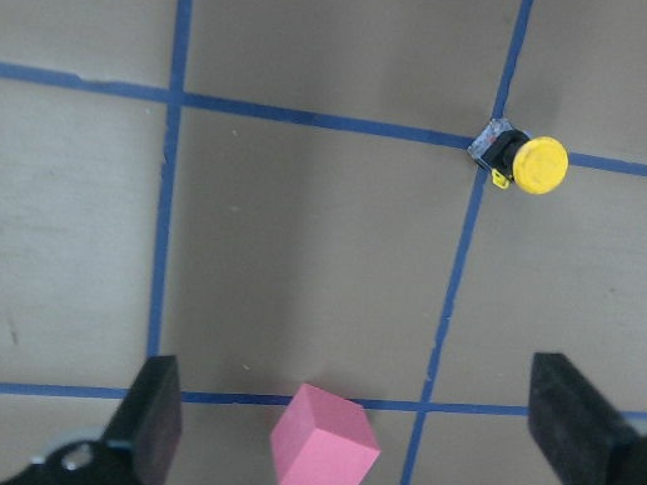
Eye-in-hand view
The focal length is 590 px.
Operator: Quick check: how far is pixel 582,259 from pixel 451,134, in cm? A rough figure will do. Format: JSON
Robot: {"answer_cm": 17}
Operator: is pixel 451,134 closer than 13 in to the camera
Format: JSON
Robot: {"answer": false}
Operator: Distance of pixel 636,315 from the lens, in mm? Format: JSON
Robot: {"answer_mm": 542}
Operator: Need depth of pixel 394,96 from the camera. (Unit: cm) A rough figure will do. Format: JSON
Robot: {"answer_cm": 43}
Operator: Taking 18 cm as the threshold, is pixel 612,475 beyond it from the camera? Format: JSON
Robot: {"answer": false}
